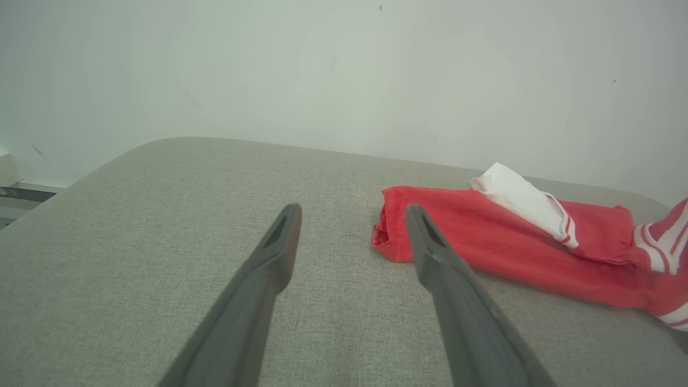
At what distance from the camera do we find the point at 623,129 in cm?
62.7

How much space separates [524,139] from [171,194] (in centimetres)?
75.6

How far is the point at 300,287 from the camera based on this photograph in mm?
212

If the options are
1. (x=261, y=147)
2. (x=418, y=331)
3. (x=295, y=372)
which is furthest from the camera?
(x=261, y=147)

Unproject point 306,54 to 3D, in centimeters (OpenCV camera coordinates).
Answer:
(-8.0, -31.8, 54.3)

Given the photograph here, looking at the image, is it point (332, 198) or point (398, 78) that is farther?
point (398, 78)

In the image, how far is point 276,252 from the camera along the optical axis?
80 millimetres

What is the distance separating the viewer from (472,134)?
635mm

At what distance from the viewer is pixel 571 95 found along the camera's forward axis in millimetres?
586

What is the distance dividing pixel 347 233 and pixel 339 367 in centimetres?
12.6

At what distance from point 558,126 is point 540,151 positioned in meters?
0.070

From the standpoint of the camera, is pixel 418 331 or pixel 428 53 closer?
pixel 418 331

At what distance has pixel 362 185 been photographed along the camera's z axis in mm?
351

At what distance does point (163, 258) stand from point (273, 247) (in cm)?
19.9

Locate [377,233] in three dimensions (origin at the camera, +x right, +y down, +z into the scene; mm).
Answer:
(33, 28, 259)

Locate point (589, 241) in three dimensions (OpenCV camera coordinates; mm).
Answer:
(239, 36, 243)

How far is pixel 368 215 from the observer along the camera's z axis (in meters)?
0.295

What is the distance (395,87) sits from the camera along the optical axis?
1.901 feet

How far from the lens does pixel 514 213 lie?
0.885 feet

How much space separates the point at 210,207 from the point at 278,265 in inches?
9.46

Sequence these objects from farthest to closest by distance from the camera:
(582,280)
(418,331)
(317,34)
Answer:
1. (317,34)
2. (582,280)
3. (418,331)

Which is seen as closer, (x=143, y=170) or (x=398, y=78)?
(x=143, y=170)

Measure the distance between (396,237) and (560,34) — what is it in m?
0.633
